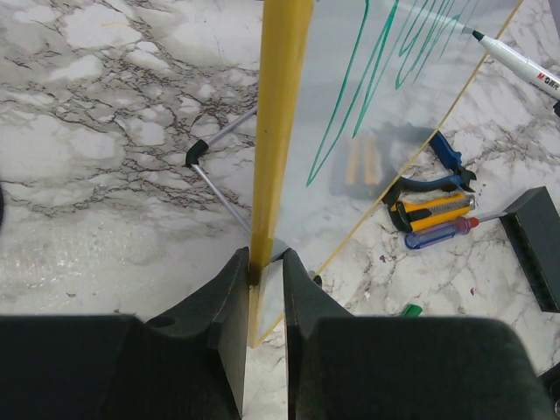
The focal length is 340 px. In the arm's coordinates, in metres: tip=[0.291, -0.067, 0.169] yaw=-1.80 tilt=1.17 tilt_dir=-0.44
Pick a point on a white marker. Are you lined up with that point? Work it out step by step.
White marker: at (520, 65)
Spot straight below the gripper: (192, 277)
Offset right in the image ≈ 0.134 m
Offset up in the image ≈ 0.110 m
Image right, in the arm's axes = (cos(yaw), sin(yaw)) = (cos(-1.80), sin(-1.80)) = (-0.227, -0.974)
Image up, in the arm's axes = (-sin(yaw), cos(yaw)) = (0.974, -0.227)
Move = offset right · image right + offset up · image up = 0.134 · (-0.227, -0.974) + 0.110 · (0.974, -0.227) = (0.077, -0.155) m
New position = tip + move = (0.291, -0.067) + (0.077, -0.155) = (0.368, -0.222) m
Distance to move = √(0.077² + (-0.155)²) = 0.173 m
Lined up (within 0.02 m)? 0.173 ≥ 0.02, so no
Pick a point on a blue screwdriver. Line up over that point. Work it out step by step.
Blue screwdriver: at (446, 231)
Spot straight below the gripper: (192, 277)
Offset right in the image ≈ 0.292 m
Offset up in the image ≈ 0.061 m
Image right, in the arm's axes = (cos(yaw), sin(yaw)) = (cos(-1.80), sin(-1.80)) = (-0.227, -0.974)
Image up, in the arm's axes = (-sin(yaw), cos(yaw)) = (0.974, -0.227)
Move = offset right · image right + offset up · image up = 0.292 · (-0.227, -0.974) + 0.061 · (0.974, -0.227) = (-0.007, -0.298) m
New position = tip + move = (0.291, -0.067) + (-0.007, -0.298) = (0.284, -0.365) m
Distance to move = √((-0.007)² + (-0.298)²) = 0.298 m
Already lined up (within 0.02 m)? 0.298 ≥ 0.02, so no
